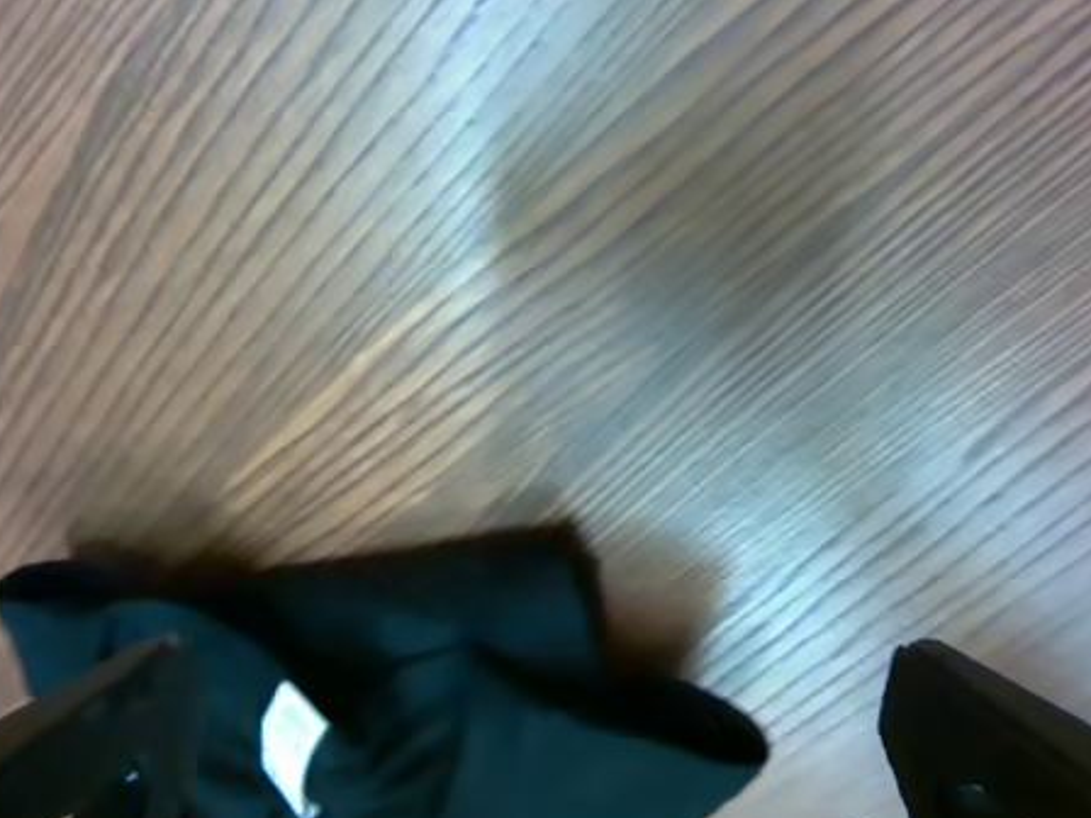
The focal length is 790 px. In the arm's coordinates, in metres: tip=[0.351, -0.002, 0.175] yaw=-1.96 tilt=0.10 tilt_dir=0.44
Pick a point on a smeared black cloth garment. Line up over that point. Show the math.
Smeared black cloth garment: pixel (495, 736)
Going straight down, the gripper lands at: (583, 300)
Gap right in the picture ≈ -0.030 m
Gap up in the picture ≈ -0.168 m
Picture right, in the arm's axes = (cos(yaw), sin(yaw)) = (cos(-1.96), sin(-1.96)) = (-0.379, -0.925)
Picture up, in the arm's axes = (-sin(yaw), cos(yaw)) = (0.925, -0.379)
Move = gap right × picture right + gap up × picture up = -0.030 × (-0.379, -0.925) + (-0.168) × (0.925, -0.379) = (-0.144, 0.091) m
New position = tip + move = (0.351, -0.002) + (-0.144, 0.091) = (0.207, 0.089) m
Length of the move = √((-0.144)² + 0.091²) = 0.170 m
Lined up before the move (within 0.02 m)? 0.170 ≥ 0.02, so no
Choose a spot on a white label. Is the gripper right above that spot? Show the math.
White label: pixel (291, 721)
Going straight down, the gripper lands at: (583, 300)
Gap right in the picture ≈ -0.108 m
Gap up in the picture ≈ -0.160 m
Picture right, in the arm's axes = (cos(yaw), sin(yaw)) = (cos(-1.96), sin(-1.96)) = (-0.379, -0.925)
Picture up, in the arm's axes = (-sin(yaw), cos(yaw)) = (0.925, -0.379)
Move = gap right × picture right + gap up × picture up = -0.108 × (-0.379, -0.925) + (-0.160) × (0.925, -0.379) = (-0.107, 0.161) m
New position = tip + move = (0.351, -0.002) + (-0.107, 0.161) = (0.244, 0.159) m
Length of the move = √((-0.107)² + 0.161²) = 0.193 m
Lined up (within 0.02 m)? 0.193 ≥ 0.02, so no
